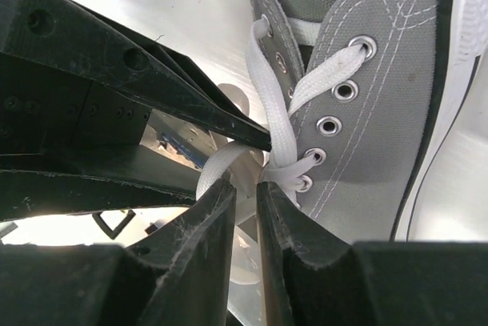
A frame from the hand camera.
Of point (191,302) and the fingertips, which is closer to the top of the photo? the fingertips
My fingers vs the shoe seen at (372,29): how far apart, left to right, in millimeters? 39 to the right
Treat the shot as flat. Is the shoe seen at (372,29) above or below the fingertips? above
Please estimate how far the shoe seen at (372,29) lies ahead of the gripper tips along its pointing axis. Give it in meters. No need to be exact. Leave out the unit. 0.01
